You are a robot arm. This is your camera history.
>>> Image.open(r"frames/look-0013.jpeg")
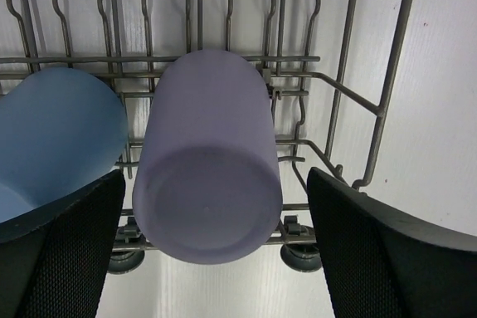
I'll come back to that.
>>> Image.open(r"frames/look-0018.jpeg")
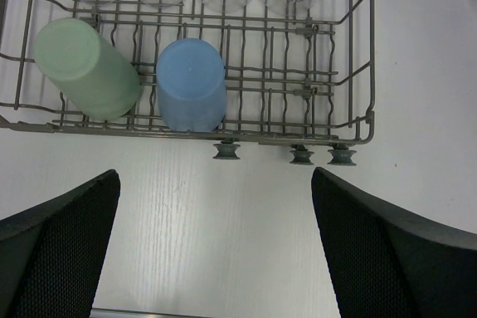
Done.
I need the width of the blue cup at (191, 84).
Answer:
roughly 6.1 centimetres
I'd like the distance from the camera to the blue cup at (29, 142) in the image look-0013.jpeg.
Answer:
roughly 14.2 centimetres
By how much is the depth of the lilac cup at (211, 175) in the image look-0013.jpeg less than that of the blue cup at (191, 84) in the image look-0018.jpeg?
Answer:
16.5 centimetres
